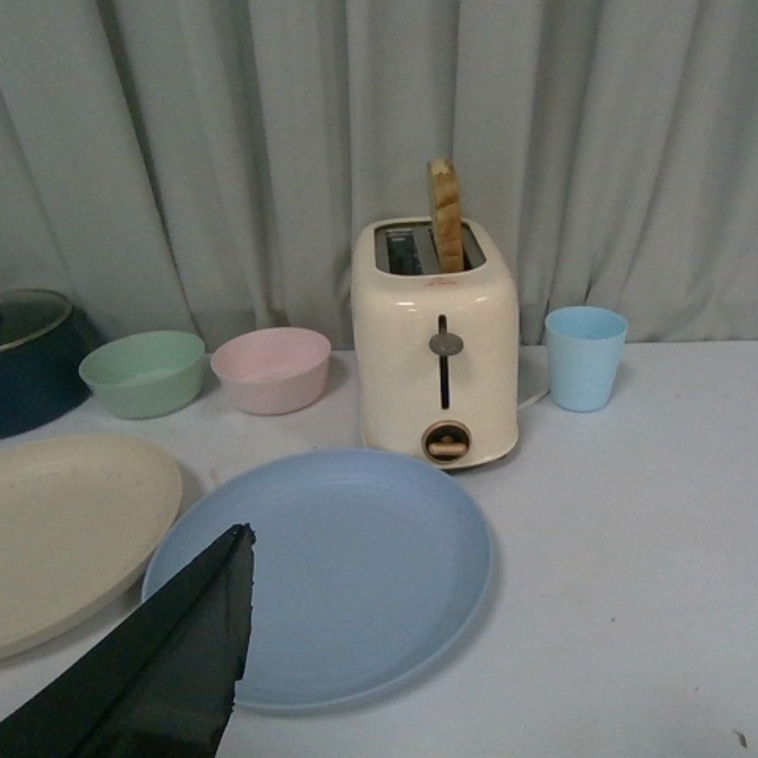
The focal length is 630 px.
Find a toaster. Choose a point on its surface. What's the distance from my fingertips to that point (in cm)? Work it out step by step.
Where the fingertips would meet: at (482, 528), depth: about 10.0 cm
Toaster: at (435, 332), depth: about 45.6 cm
Ahead = object depth - fingertip depth = 45.6 - 10.0 = 35.6 cm
Right of the fingertips: about -0.7 cm
Down from the fingertips: about -6.2 cm
Straight-line distance = sqrt(ahead^2 + right^2 + down^2) = sqrt(35.6^2 + (-0.7)^2 + (-6.2)^2) = 36.1 cm
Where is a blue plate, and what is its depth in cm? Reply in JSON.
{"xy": [371, 548], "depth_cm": 45.1}
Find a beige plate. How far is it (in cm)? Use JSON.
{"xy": [45, 528], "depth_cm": 47.2}
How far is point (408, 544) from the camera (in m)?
0.45
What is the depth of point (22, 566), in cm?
44.0
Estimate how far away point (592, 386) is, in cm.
58.7
